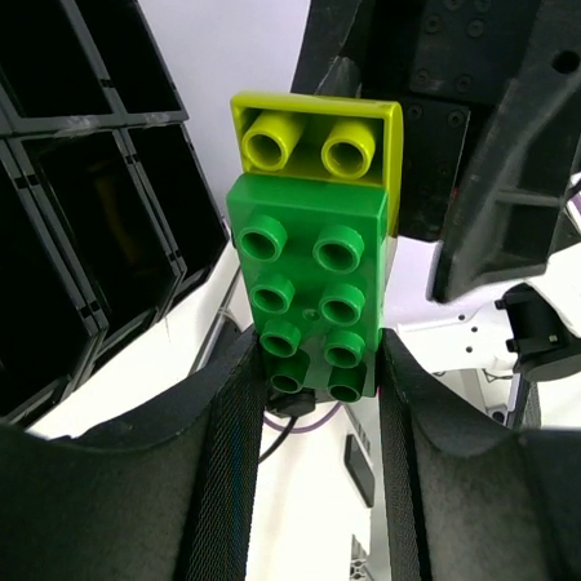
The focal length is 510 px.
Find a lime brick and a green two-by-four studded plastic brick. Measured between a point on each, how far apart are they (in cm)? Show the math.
Lime brick: pixel (295, 136), depth: about 10.0 cm
Green two-by-four studded plastic brick: pixel (309, 238), depth: about 10.5 cm
Offset across the image: about 2.0 cm
Depth offset = 10.5 - 10.0 = 0.5 cm
Total distance = sqrt(offset across the image^2 + depth offset^2) = sqrt(2.0^2 + 0.5^2) = 2.1 cm
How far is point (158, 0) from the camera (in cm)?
62.3
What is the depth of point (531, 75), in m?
0.13
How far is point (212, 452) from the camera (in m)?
0.08
